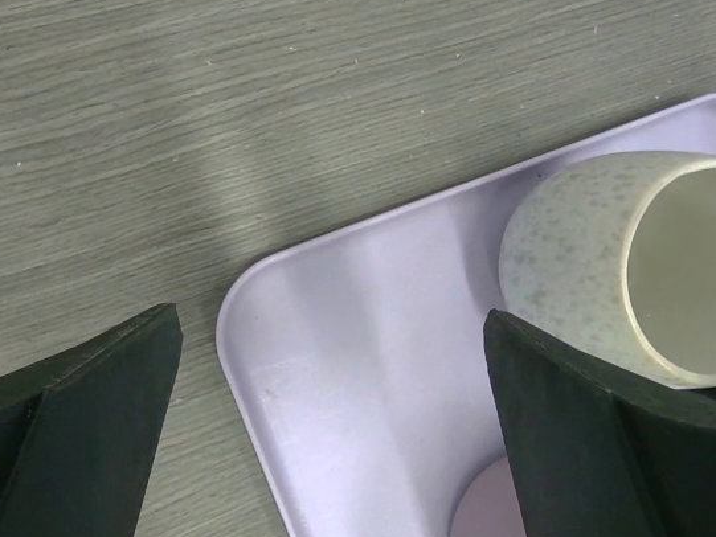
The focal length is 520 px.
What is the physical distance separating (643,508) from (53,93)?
223mm

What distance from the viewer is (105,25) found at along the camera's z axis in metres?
0.197

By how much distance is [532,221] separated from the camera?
0.713ft

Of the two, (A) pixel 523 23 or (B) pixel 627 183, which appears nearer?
(B) pixel 627 183

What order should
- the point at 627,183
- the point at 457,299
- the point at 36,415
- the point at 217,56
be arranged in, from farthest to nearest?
the point at 457,299, the point at 217,56, the point at 627,183, the point at 36,415

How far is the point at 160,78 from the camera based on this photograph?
205 millimetres

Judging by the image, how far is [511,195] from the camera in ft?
0.834

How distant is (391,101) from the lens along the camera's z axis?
0.235 meters

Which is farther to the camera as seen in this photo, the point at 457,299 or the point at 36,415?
the point at 457,299

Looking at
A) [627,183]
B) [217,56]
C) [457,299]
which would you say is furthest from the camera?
[457,299]

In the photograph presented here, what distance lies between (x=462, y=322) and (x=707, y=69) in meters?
0.200

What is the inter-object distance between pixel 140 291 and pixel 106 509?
12.0 centimetres

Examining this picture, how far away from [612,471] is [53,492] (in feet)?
0.294

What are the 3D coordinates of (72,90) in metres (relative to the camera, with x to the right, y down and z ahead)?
(-0.112, -0.070, 0.196)

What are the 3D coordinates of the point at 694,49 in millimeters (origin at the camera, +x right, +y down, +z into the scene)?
(184, -120, 284)

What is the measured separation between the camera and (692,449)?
64mm

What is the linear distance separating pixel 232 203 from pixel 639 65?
8.84 inches

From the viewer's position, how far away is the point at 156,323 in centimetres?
12.8

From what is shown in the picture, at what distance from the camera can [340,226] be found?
9.14 inches

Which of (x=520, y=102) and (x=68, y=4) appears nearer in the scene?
(x=68, y=4)

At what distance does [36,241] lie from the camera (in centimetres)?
19.5

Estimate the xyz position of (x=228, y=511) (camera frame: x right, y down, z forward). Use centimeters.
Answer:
(-5.7, 10.6, 22.5)

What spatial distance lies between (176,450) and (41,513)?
0.478 ft
